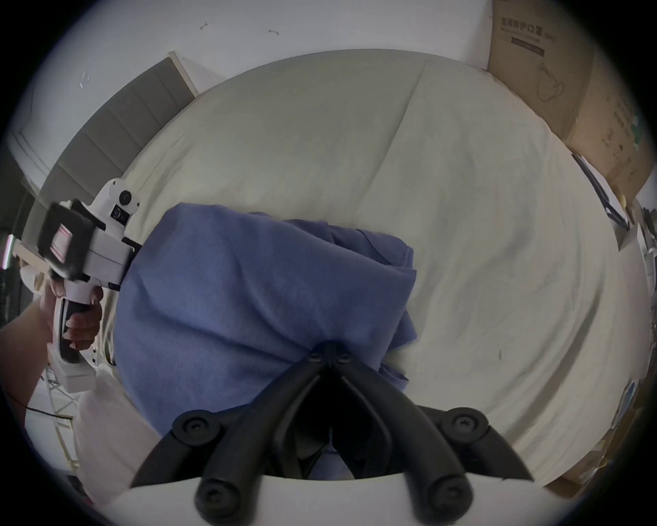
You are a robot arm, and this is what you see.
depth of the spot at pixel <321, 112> 20.7 centimetres
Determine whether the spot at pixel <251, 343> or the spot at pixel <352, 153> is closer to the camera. The spot at pixel <251, 343>
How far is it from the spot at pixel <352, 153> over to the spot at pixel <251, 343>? 17.8 centimetres
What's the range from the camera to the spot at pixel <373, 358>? 9.7 centimetres
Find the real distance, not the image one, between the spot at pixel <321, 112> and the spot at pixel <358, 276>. 23.0 centimetres
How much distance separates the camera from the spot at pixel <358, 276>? 10.9 centimetres
